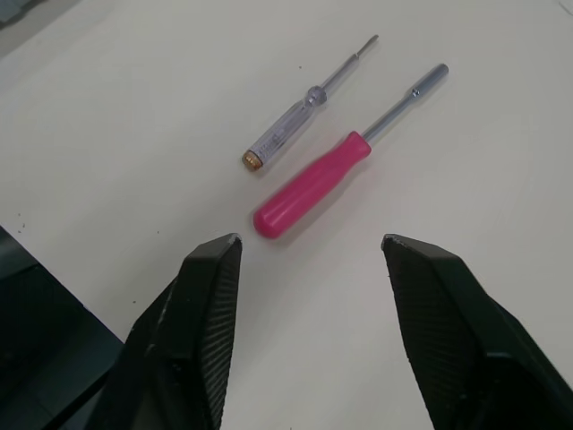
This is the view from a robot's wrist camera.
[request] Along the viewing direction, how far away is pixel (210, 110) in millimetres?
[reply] Pixel (210, 110) sits 224 mm from the camera.
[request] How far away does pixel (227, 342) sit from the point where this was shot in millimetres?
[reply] Pixel (227, 342) is at a depth of 80 mm.
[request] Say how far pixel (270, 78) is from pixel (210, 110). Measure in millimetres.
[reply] distance from pixel (270, 78) to pixel (210, 110) is roughly 45 mm
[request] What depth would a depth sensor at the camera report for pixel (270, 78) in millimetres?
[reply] Along the camera's viewing axis, pixel (270, 78) is 231 mm out.
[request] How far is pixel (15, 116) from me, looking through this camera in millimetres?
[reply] Pixel (15, 116) has a depth from the camera of 207 mm.
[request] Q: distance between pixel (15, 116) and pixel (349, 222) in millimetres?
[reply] The direct distance between pixel (15, 116) and pixel (349, 222) works out to 213 mm.
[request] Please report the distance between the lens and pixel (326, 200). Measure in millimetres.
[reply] From where the picture was taken, pixel (326, 200) is about 228 mm away.
